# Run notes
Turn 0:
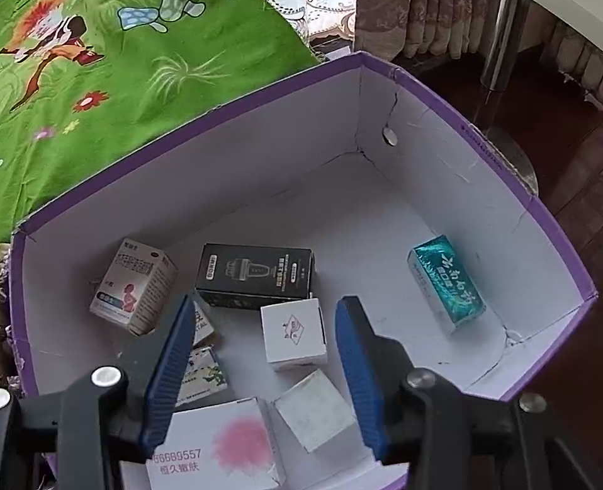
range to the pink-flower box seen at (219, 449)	8.8 inches.
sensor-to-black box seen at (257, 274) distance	10.8 inches.
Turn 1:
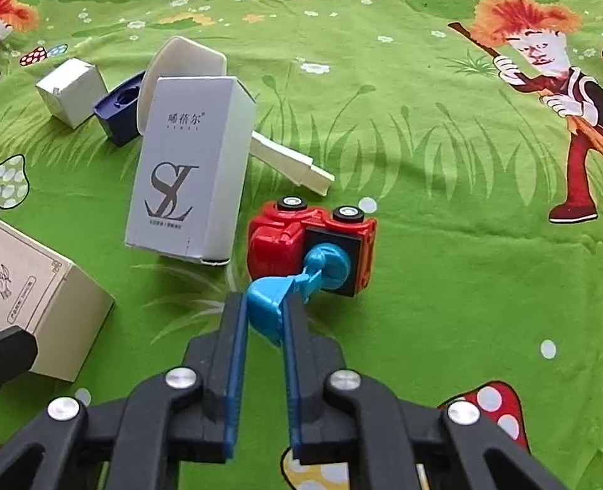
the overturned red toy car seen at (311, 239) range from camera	5.9 inches.
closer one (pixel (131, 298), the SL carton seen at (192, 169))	The SL carton seen at (192, 169).
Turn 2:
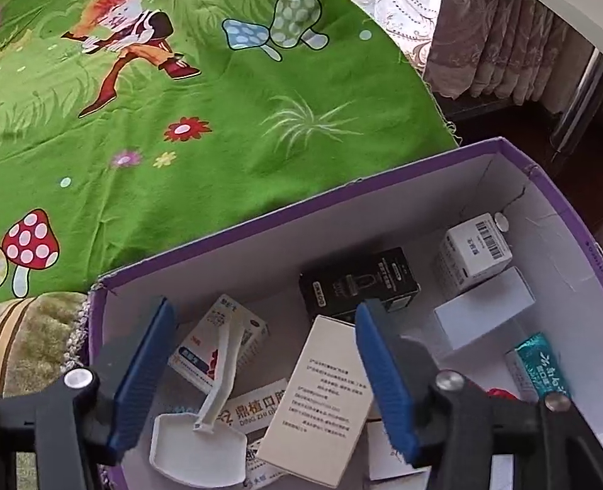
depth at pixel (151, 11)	14.6 inches.
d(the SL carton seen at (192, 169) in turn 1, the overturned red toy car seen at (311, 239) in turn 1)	2.3 inches.
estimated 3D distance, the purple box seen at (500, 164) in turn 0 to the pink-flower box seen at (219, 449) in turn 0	9.9 inches.
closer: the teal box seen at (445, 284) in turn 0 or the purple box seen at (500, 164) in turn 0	The purple box.
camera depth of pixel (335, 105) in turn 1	9.5 inches.
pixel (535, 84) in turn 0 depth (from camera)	45.9 inches.
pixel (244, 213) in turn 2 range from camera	9.2 inches.
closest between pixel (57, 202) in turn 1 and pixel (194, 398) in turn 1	Pixel (194, 398) in turn 1.
